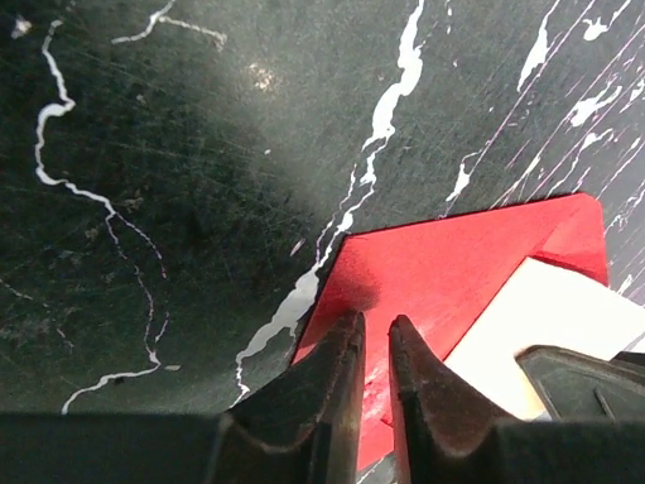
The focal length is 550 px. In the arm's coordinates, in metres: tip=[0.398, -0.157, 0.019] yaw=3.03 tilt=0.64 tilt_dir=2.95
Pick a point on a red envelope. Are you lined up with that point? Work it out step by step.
Red envelope: pixel (426, 272)
Going straight down, the gripper lands at: (366, 310)
Gap right in the image ≈ 0.021 m
Gap up in the image ≈ 0.002 m
Image right, in the arm's axes = (cos(yaw), sin(yaw)) = (cos(3.03), sin(3.03)) = (-0.994, 0.111)
Image up, in the arm's axes = (-sin(yaw), cos(yaw)) = (-0.111, -0.994)
Move = gap right × image right + gap up × image up = 0.021 × (-0.994, 0.111) + 0.002 × (-0.111, -0.994) = (-0.021, 0.000) m
New position = tip + move = (0.398, -0.157) + (-0.021, 0.000) = (0.377, -0.157) m
Distance to move = √((-0.021)² + 0.000²) = 0.021 m
Lined up (within 0.02 m)? 0.021 ≥ 0.02, so no
